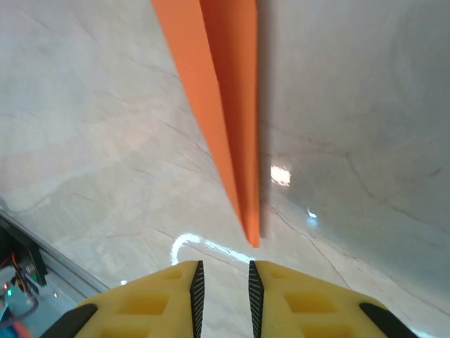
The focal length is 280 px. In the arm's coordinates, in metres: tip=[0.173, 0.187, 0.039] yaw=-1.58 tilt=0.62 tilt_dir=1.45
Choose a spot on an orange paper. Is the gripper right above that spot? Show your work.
Orange paper: at (209, 34)
Spot straight below the gripper: (270, 227)
Error right in the image ≈ -0.028 m
Error up in the image ≈ 0.076 m
Image right, in the arm's axes = (cos(yaw), sin(yaw)) = (cos(-1.58), sin(-1.58)) = (-0.009, -1.000)
Image up, in the arm's axes = (-sin(yaw), cos(yaw)) = (1.000, -0.009)
Move = error right * image right + error up * image up = -0.028 * (-0.009, -1.000) + 0.076 * (1.000, -0.009) = (0.076, 0.027) m
Goal = tip + move = (0.173, 0.187) + (0.076, 0.027) = (0.249, 0.214) m
Length of the move = sqrt(0.076^2 + 0.027^2) = 0.081 m
Lined up (within 0.02 m)? 0.081 >= 0.02, so no
